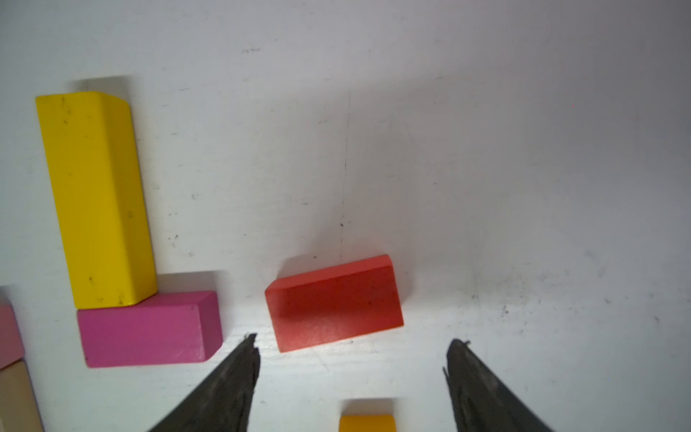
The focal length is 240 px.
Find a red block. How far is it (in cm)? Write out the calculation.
Location: (334, 303)
Edges: (271, 318), (396, 289)
Size in pixels = √((396 - 271)² + (318 - 289)²) = 128 px
Actual size ≈ 5.9 cm
Depth = focal length · actual size / size in pixels = 240 · 5.9 / 128 = 11.1 cm
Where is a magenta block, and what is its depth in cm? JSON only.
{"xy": [164, 330], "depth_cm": 11.5}
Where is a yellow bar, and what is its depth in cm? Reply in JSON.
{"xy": [87, 132], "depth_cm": 10.7}
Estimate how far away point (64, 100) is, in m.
0.106
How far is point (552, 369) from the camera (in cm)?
13.0
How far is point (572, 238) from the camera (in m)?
0.123
